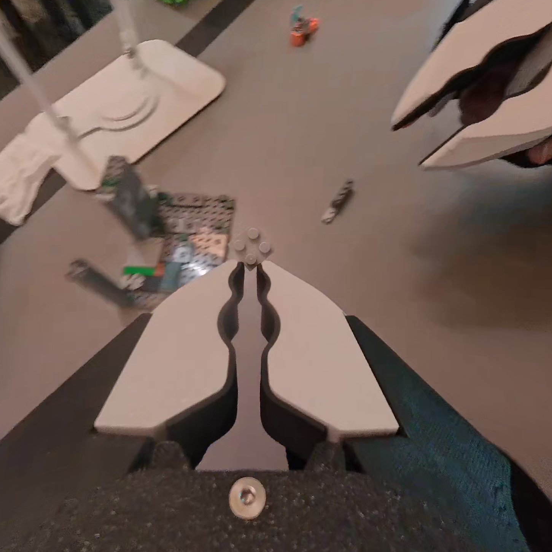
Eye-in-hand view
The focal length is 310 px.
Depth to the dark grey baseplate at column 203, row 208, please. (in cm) 31.7cm or so.
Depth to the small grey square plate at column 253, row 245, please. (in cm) 13.7cm or so.
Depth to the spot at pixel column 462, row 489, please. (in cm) 5.6cm or so.
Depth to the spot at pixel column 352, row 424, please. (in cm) 6.5cm or so.
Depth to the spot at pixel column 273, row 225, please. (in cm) 31.0cm or so.
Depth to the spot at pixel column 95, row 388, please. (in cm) 6.6cm or so.
